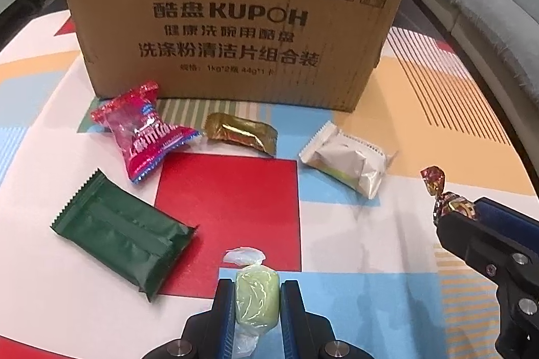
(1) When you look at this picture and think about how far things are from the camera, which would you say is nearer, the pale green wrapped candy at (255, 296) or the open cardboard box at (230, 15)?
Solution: pale green wrapped candy
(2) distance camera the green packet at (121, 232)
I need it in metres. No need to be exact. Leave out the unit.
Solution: 0.18
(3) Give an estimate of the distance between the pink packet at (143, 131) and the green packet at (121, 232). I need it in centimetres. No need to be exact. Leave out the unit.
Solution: 7
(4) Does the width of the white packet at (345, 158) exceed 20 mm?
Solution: yes
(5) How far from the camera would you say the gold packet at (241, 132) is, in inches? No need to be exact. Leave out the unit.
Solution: 9
